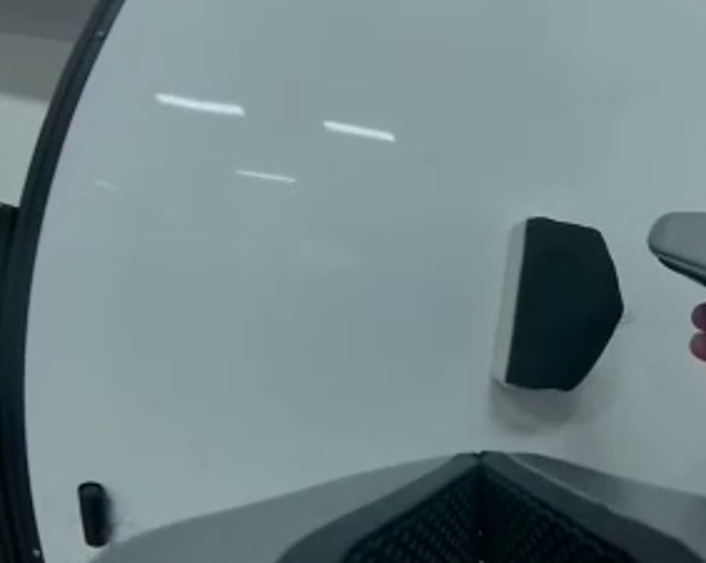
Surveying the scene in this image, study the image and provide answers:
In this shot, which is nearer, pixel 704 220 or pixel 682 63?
pixel 704 220

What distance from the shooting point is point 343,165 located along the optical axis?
230 millimetres

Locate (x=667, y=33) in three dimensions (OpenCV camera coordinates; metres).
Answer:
(0.309, -0.274, 0.257)

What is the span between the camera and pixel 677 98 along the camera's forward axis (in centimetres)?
25.7

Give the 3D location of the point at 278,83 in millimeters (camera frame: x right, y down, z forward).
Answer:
(-51, -120, 226)

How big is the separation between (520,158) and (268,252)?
179 mm

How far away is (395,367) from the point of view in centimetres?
23.1

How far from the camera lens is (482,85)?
0.779 ft

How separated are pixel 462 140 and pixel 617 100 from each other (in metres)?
0.163

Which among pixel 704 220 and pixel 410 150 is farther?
pixel 410 150

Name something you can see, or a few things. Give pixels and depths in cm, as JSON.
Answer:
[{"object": "board", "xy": [290, 138], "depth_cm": 22.7}, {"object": "eraser", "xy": [560, 305], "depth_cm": 21.8}]

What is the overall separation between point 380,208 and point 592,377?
205mm

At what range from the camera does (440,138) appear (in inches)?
9.24

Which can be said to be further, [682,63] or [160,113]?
[682,63]

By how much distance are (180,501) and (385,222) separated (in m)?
0.213

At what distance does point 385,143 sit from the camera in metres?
0.232

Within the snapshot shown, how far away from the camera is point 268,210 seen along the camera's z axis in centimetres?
22.6

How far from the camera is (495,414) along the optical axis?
237 mm
